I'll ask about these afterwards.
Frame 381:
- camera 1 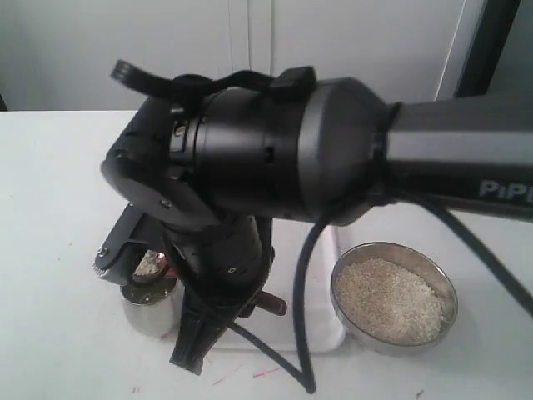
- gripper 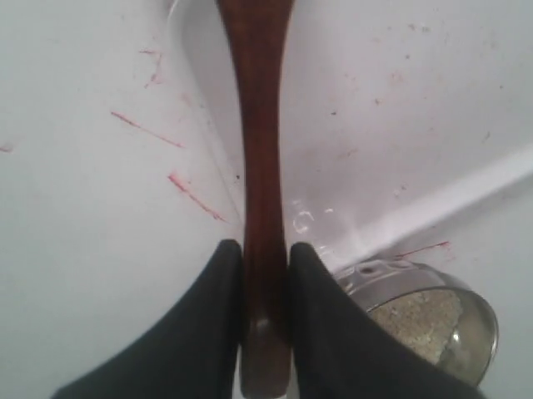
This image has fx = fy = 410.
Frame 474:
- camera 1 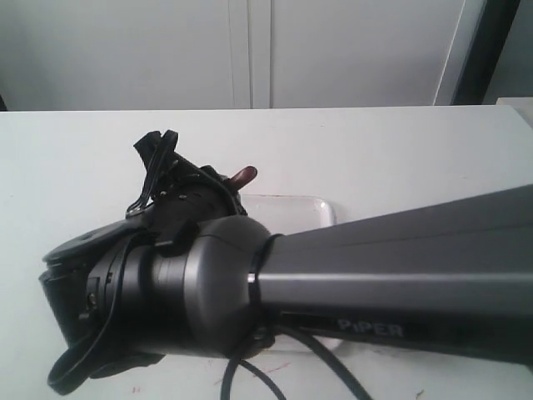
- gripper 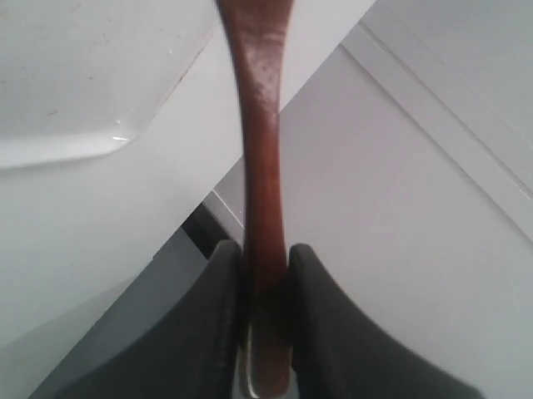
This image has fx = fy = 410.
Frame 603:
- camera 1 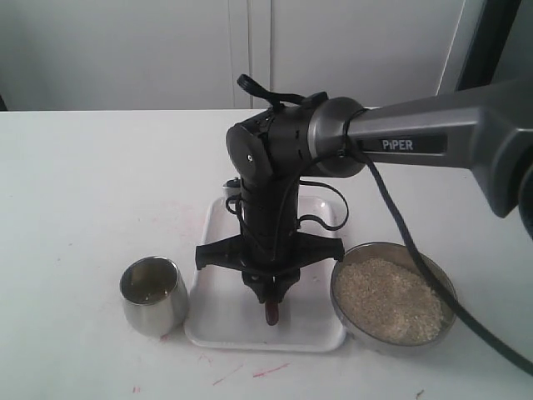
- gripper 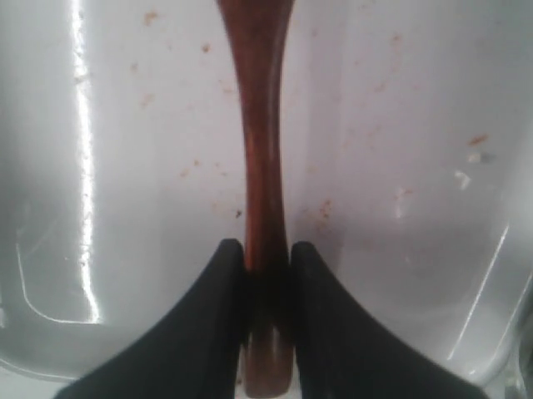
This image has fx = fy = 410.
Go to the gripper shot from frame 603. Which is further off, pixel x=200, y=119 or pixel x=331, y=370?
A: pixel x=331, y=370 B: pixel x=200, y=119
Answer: B
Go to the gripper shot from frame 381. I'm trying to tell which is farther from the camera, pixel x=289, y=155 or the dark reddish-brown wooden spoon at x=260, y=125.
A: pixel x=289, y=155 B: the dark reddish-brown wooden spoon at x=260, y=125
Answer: A
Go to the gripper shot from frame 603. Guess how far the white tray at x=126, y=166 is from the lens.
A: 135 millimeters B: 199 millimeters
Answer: A
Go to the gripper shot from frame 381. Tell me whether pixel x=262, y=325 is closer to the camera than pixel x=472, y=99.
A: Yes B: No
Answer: A
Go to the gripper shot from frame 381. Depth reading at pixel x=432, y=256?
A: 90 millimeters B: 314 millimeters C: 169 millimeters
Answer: B
